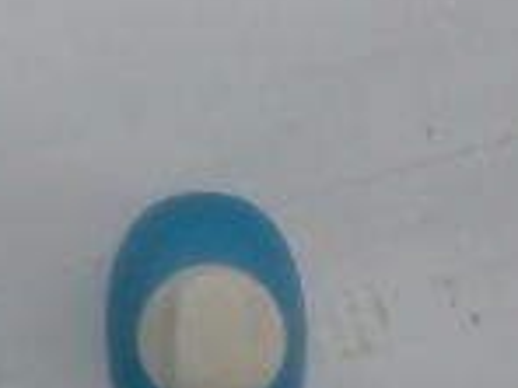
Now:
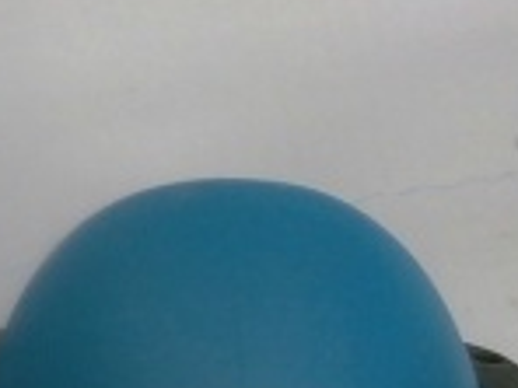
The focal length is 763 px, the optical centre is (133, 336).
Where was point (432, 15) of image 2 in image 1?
[337, 19]
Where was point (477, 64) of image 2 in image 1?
[384, 62]
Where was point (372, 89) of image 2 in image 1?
[288, 94]
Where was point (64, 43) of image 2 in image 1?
out of view
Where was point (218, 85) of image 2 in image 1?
[143, 105]
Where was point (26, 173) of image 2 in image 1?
out of view
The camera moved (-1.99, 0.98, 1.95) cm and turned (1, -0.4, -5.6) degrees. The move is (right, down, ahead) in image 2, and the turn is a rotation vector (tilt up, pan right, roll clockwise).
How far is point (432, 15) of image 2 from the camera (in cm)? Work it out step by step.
Match in image 1: (337, 19)
Lens distortion: small
Corrected for the turn = (337, 19) rotated by (-1, 0.4, 5.6) degrees = (370, 55)
Shift in x = 370 − 432 = -62 px
Pixels from centre = 370 − 133 = 237 px
Depth = (focal length × move right − pixels from centre × move ahead) / shift = (763 × (-1.99) − 237 × 1.95) / (-62) = (-1518.37 − 462.15) / (-62) = -1980.52 / (-62) = 31.9 cm
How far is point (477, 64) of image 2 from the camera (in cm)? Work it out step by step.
Match in image 1: (384, 62)
Lens distortion: small
Corrected for the turn = (384, 62) rotated by (-1, 0.4, 5.6) degrees = (413, 102)
Shift in x = 413 − 477 = -64 px
Pixels from centre = 413 − 133 = 280 px
Depth = (focal length × move right − pixels from centre × move ahead) / shift = (763 × (-1.99) − 280 × 1.95) / (-64) = (-1518.37 − 546) / (-64) = -2064.37 / (-64) = 32.3 cm
